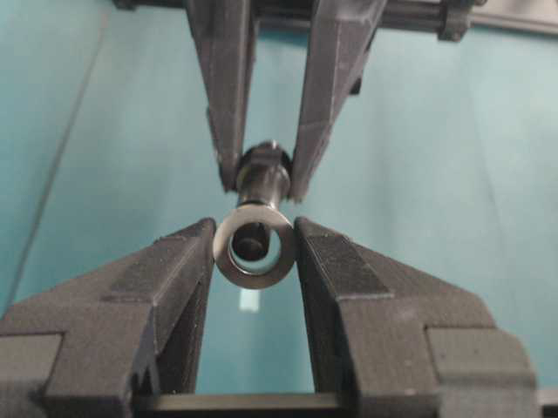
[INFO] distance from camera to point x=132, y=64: 396 millimeters
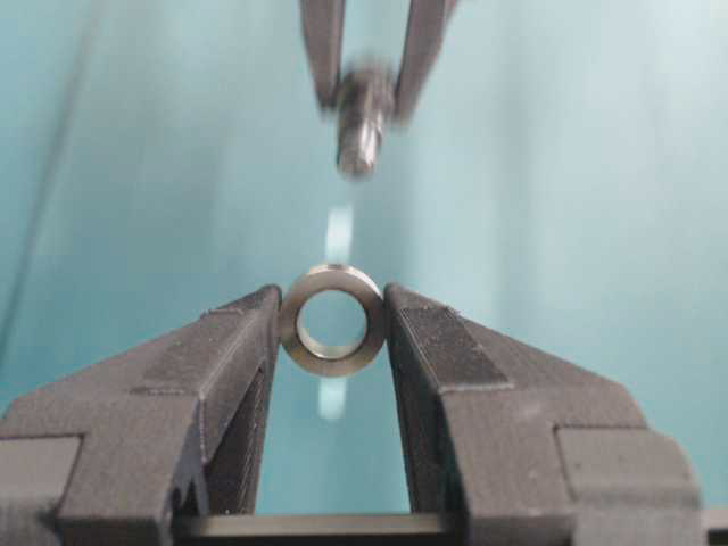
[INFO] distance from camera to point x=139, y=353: 102 millimeters
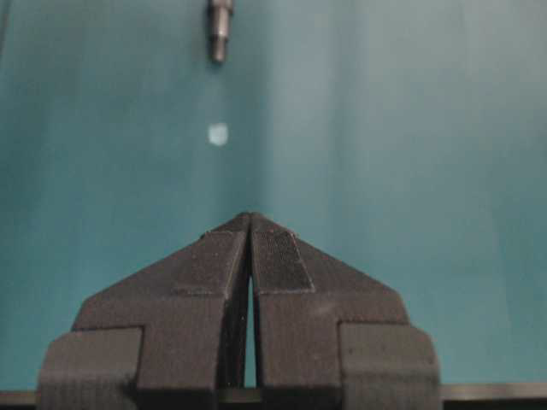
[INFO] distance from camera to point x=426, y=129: 332 millimeters
